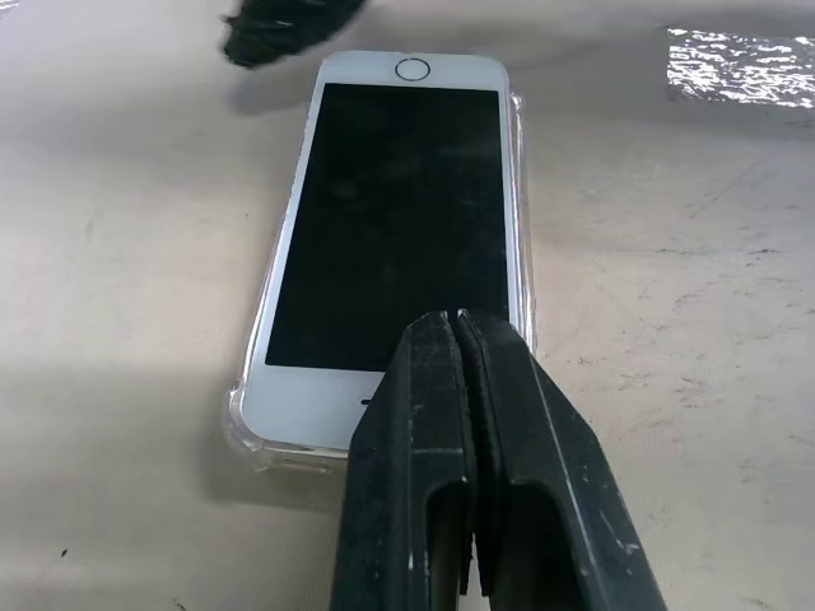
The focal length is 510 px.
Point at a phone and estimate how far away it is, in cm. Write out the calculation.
Position in the image: (400, 228)
Edge pixels: (282, 227), (522, 288)
Span in pixels = sqrt((522 - 282)^2 + (288 - 227)^2) = 248 px
Real span ≈ 6.0 cm
Distance = focal length * real span / span in pixels = 510 * 6.0 / 248 = 12.3 cm
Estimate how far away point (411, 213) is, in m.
0.126
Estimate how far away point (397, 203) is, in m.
0.128
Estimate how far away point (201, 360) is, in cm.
11.2
